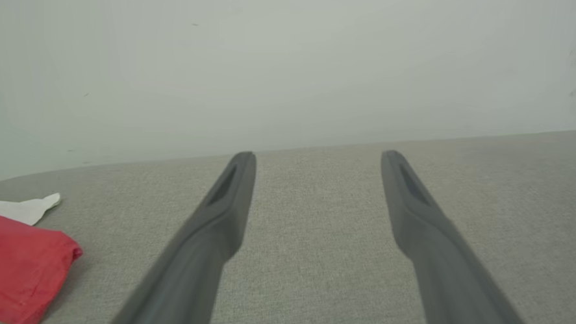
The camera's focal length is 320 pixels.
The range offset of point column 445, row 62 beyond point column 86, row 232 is 11 in.
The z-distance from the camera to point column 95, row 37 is 22 in.
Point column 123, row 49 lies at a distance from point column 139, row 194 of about 12 in.
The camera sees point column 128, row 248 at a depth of 12 in.
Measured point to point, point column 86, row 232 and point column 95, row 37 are 15 in apart.
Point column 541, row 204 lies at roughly 13 in from the camera.
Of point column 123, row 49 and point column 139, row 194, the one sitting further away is point column 123, row 49.
